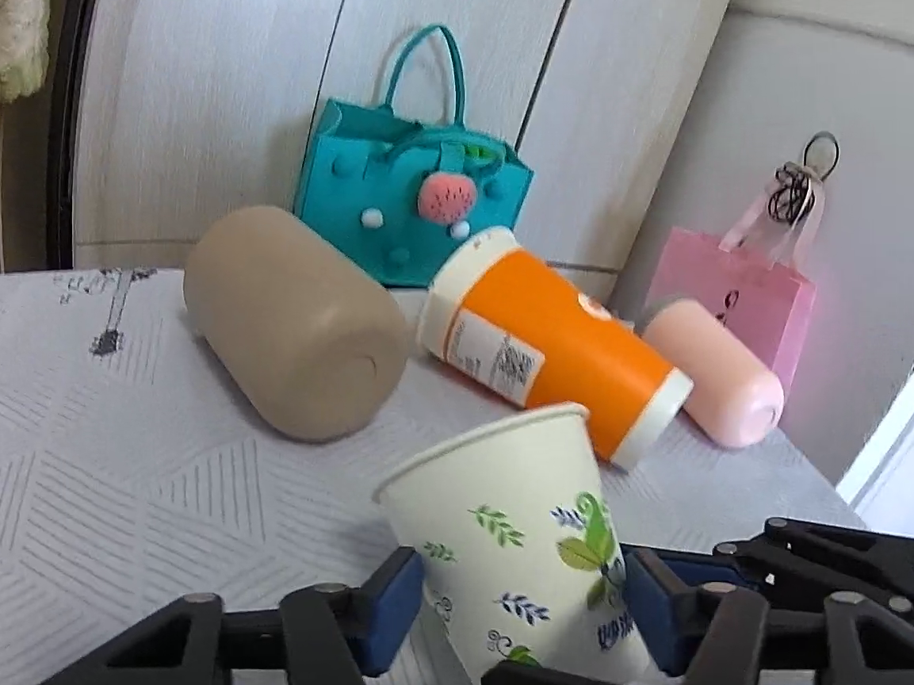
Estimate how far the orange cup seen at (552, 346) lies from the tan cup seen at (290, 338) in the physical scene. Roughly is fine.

5 inches.

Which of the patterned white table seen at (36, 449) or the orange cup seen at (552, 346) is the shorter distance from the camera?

The patterned white table.

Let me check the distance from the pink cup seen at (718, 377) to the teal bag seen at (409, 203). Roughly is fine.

19 inches.

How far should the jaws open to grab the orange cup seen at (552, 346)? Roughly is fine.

3 inches.

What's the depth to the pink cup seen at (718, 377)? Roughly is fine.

14 inches.

